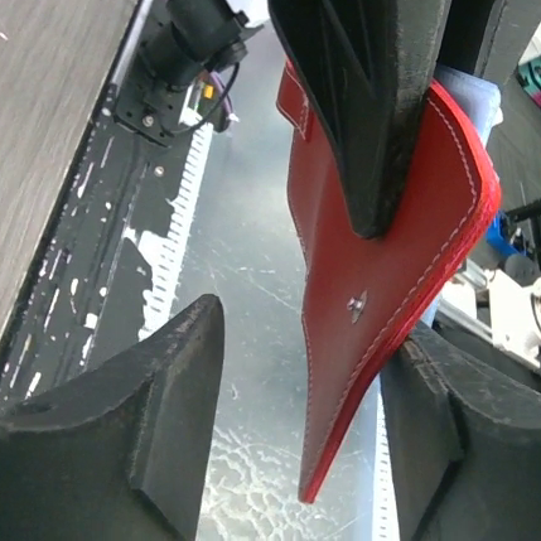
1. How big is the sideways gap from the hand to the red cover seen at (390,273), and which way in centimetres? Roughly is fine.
My estimate is 2 cm to the right.
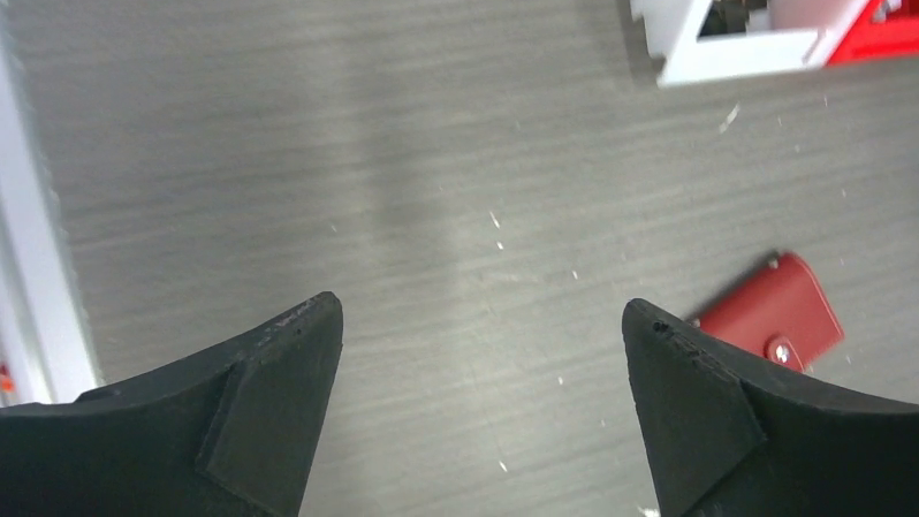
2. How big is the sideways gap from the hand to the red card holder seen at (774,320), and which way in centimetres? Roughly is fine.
My estimate is 20 cm to the right.
